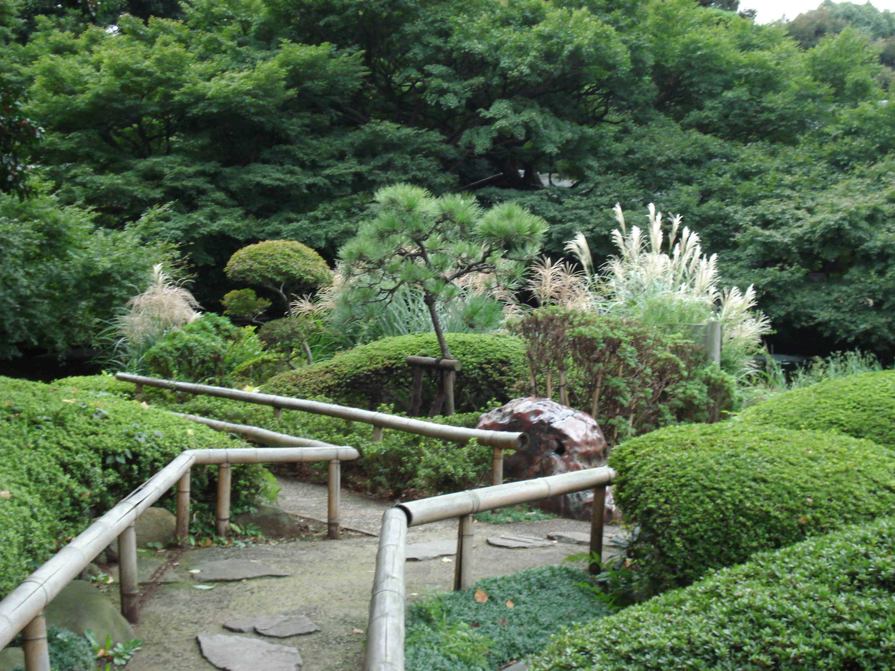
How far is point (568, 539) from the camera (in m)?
3.980
